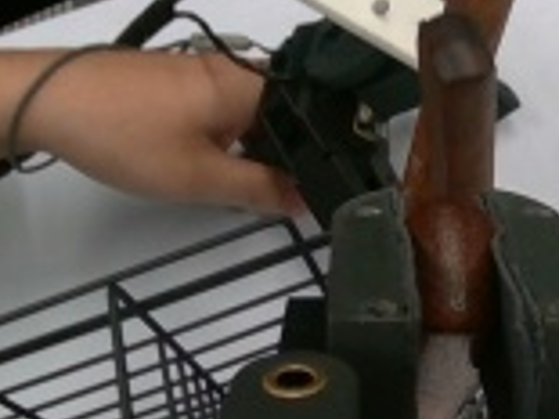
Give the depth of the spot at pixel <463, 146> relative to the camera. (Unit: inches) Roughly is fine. That's 5 in.
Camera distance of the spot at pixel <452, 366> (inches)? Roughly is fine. I'd estimate 4 in.
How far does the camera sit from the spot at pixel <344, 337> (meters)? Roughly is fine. Depth: 0.08 m.
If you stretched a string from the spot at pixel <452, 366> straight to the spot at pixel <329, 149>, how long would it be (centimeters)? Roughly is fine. Looks like 21 cm.
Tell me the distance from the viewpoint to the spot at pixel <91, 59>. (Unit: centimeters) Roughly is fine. It's about 33 cm away.
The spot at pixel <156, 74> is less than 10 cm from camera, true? No.
